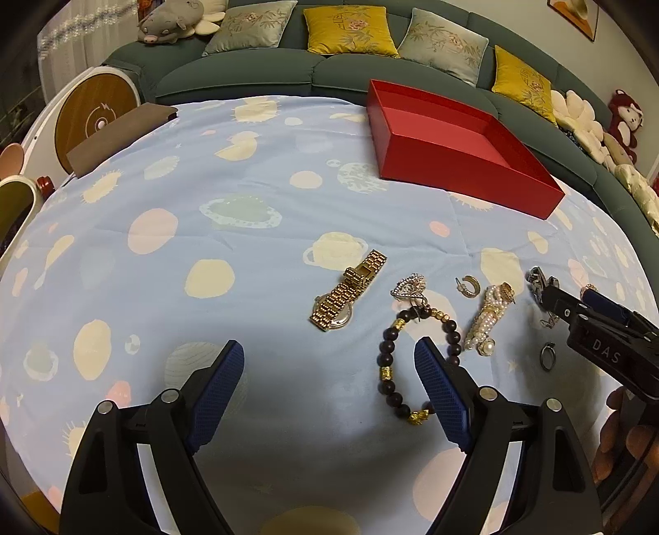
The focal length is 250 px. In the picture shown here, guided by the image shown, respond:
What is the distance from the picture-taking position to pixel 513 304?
166 millimetres

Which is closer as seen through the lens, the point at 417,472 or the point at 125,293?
the point at 417,472

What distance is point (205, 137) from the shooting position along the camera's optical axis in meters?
0.264

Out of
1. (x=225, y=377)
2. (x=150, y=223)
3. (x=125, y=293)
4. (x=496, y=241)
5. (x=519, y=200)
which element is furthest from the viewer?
(x=519, y=200)

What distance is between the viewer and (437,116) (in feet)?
1.175

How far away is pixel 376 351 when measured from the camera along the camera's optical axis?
14.0 centimetres

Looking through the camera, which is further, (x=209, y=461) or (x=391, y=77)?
(x=391, y=77)

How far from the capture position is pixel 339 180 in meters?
0.225

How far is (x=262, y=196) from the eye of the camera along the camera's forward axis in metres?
0.204

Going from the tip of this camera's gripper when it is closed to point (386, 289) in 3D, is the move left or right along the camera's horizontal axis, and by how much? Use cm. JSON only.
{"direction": "right", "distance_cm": 3.6}

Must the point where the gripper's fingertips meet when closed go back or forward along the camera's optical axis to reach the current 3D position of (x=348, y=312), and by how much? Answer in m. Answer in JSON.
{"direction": "forward", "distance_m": 0.019}

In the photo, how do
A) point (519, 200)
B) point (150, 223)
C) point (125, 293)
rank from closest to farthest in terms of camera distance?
point (125, 293)
point (150, 223)
point (519, 200)

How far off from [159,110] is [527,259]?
0.583m

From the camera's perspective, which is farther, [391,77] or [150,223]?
[391,77]

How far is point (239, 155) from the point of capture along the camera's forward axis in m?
0.219

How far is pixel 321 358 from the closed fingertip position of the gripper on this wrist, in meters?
0.012

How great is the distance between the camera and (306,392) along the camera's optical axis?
12.4cm

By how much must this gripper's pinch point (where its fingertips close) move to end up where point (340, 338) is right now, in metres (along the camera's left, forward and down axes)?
(-0.005, 0.012, 0.001)

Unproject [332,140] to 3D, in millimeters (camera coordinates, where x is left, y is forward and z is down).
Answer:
(-2, 267, -158)

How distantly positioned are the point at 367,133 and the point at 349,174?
0.341ft

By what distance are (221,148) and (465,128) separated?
41.2 centimetres

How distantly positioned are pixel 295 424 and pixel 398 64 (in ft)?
3.802

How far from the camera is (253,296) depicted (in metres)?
0.152

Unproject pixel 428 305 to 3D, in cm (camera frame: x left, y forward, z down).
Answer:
(-6.2, 15.4, 1.8)

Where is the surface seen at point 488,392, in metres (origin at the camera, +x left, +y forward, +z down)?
(-0.052, 0.067, 0.038)

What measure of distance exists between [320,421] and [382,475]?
46 millimetres

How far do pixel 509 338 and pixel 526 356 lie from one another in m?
0.022
